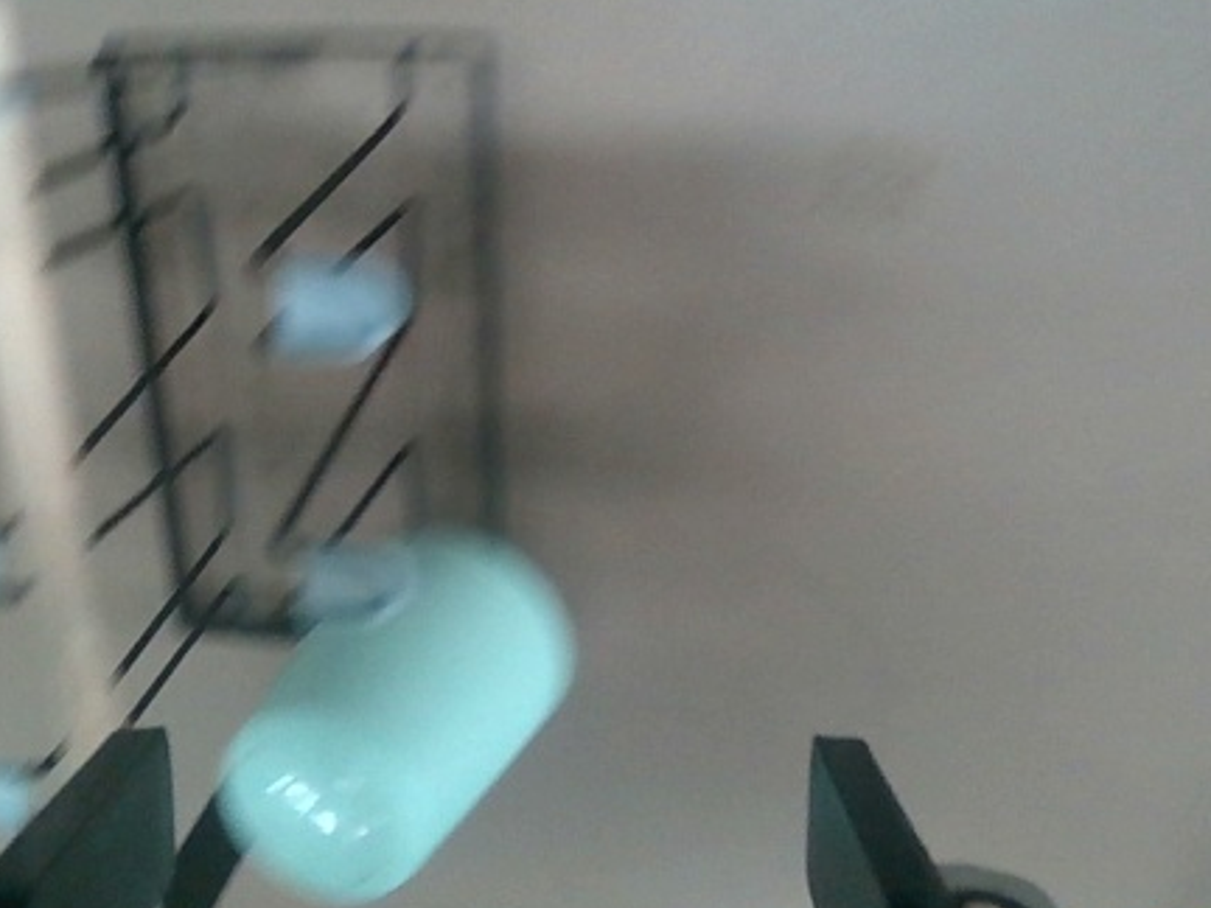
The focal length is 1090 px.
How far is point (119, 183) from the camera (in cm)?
37.7
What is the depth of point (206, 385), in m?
0.405
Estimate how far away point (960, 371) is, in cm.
36.9
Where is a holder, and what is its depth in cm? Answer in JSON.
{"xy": [489, 248], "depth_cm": 37.4}
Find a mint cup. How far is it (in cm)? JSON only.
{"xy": [402, 716], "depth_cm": 27.5}
